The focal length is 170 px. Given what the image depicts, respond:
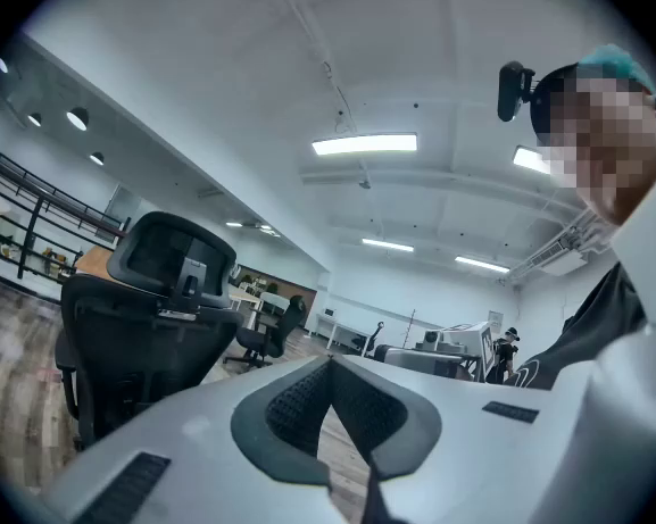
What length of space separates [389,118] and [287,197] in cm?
235.7

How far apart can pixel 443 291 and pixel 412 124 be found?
4.01 m

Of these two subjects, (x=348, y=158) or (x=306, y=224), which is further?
(x=306, y=224)

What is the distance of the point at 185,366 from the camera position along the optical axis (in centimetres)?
42.0

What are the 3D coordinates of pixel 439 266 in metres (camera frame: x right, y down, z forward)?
(3.140, 0.100, 4.363)

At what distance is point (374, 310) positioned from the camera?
4665mm

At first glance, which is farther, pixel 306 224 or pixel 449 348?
pixel 306 224

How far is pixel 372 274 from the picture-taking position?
16.580ft

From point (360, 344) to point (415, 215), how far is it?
345.3 cm

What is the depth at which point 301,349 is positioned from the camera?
338.7 cm

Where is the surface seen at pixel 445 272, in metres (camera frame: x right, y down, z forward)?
(3.256, 0.253, 4.246)

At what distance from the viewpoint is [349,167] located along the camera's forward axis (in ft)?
9.88

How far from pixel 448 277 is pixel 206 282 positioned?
524.2cm

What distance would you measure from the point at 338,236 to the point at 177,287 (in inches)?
214.68

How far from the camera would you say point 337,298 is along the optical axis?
17.158 ft

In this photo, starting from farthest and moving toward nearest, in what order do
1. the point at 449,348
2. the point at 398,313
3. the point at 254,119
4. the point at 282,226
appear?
the point at 398,313, the point at 282,226, the point at 254,119, the point at 449,348

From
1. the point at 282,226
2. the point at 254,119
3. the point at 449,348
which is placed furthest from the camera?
the point at 282,226

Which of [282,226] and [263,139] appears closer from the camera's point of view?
[263,139]

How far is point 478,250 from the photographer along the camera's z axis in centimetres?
317.1

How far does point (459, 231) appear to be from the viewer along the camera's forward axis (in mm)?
3282

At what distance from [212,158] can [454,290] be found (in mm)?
5851

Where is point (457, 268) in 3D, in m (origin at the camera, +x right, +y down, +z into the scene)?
(3.511, 0.147, 4.025)

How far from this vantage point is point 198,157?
69.40 inches
